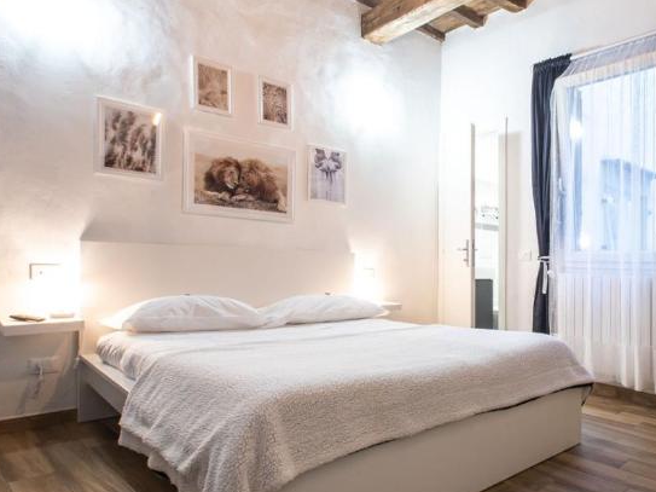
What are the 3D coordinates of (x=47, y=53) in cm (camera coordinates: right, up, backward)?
(-154, 107, -297)

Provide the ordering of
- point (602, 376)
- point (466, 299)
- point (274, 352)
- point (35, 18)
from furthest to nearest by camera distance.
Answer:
point (466, 299), point (602, 376), point (35, 18), point (274, 352)

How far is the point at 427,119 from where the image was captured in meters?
4.86

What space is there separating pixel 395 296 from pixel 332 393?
3000 millimetres

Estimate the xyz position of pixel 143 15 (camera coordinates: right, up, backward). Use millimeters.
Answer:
(-1143, 1456, -3304)

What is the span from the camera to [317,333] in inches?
113

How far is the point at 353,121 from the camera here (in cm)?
431

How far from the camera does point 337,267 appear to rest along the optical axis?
4107mm

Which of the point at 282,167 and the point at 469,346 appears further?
the point at 282,167

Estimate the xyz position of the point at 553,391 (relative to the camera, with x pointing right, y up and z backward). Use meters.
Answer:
(1.09, -0.69, -2.36)

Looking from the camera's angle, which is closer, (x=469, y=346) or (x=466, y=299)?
(x=469, y=346)

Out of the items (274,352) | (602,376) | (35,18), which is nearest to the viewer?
(274,352)

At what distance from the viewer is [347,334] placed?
2.83 m

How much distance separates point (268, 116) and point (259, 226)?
820 millimetres

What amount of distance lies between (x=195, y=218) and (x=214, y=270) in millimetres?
370

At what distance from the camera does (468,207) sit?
461 cm

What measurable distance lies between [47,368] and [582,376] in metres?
2.86

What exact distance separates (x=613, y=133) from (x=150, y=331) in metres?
3.35

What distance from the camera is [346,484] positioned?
1659 mm

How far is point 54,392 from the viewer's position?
3.00 metres

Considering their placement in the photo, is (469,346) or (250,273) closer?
(469,346)

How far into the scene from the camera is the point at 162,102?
3360mm

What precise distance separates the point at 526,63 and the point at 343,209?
6.56 feet
